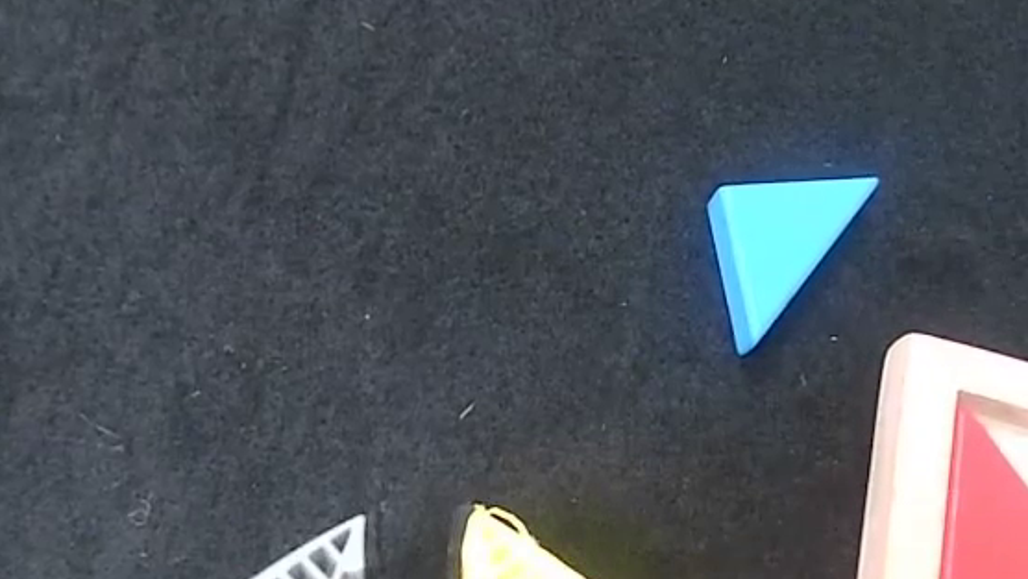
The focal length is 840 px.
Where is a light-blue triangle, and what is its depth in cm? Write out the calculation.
Pixel: (781, 248)
Edge pixels: (712, 193), (815, 271)
Span in the image = sqrt((815 - 712)^2 + (271 - 193)^2) = 129 px
Real span: about 2.5 cm
Depth = focal length * real span / span in the image = 840 * 2.5 / 129 = 16.3 cm
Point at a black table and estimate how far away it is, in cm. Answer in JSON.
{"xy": [126, 258], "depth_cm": 16.9}
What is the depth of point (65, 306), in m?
0.165
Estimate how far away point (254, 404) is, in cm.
16.1
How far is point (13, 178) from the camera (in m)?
0.173
